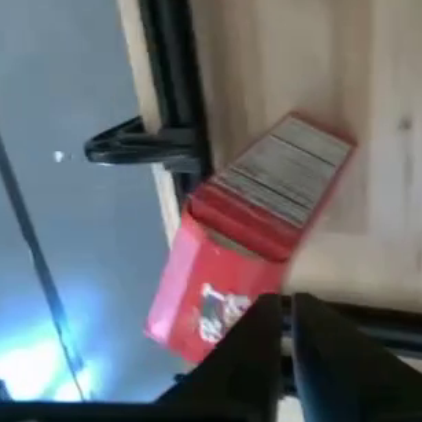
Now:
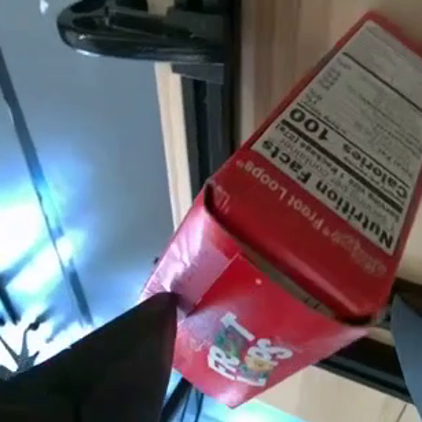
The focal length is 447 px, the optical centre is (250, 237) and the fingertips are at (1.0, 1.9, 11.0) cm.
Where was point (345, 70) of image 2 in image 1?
[273, 143]
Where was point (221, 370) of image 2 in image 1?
[211, 338]
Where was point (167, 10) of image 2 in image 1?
[158, 131]
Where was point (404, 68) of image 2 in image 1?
[316, 141]
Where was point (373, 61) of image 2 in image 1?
[293, 138]
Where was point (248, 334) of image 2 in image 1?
[220, 296]
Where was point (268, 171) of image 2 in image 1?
[222, 190]
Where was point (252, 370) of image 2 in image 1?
[228, 326]
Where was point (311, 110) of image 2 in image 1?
[249, 163]
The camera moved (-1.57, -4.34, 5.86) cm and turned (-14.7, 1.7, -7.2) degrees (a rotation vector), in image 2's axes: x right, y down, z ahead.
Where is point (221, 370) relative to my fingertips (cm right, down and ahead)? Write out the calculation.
Same point in image 1: (211, 338)
Lens distortion: small
With the camera's turn undone = (211, 338) rotated by (14.7, -1.7, 7.2) degrees = (194, 216)
Shift in y = 216 - 370 = -154 px
Pixels from centre = 216 - 237 = -21 px
Depth = (focal length * move down - pixels from centre * move ahead) / shift = (447 * (-4.34) - (-21) * 5.86) / (-154) = (-1939.98 - (-123.06)) / (-154) = -1816.92 / (-154) = 11.8 cm
Right of the camera = (x - centre x) * depth / focal length = (221 - 250) * 11.8 / 447 = -0.8 cm
Down from the camera = (y - centre y) * depth / focal length = (370 - 237) * 11.8 / 447 = 3.5 cm
Offset = (right, down, depth) - fingertips = (-0.8, 3.5, 11.8) - (1.0, 1.9, 11.0) = (-1.8, 1.6, 0.8) cm
Would the fingertips close on that exact spot? maybe
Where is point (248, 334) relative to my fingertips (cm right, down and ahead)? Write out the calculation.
Same point in image 1: (220, 296)
Lens distortion: small
With the camera's turn undone = (220, 296) rotated by (14.7, -1.7, 7.2) degrees = (207, 176)
Shift in y = 176 - 334 = -158 px
Pixels from centre = 176 - 237 = -61 px
Depth = (focal length * move down - pixels from centre * move ahead) / shift = (447 * (-4.34) - (-61) * 5.86) / (-158) = (-1939.98 - (-357.46)) / (-158) = -1582.52 / (-158) = 10.0 cm
Right of the camera = (x - centre x) * depth / focal length = (248 - 250) * 10.0 / 447 = 0.0 cm
Down from the camera = (y - centre y) * depth / focal length = (334 - 237) * 10.0 / 447 = 2.2 cm
Offset = (right, down, depth) - fingertips = (0.0, 2.2, 10.0) - (1.0, 1.9, 11.0) = (-1.0, 0.3, -1.0) cm
Would the fingertips close on that exact spot? yes
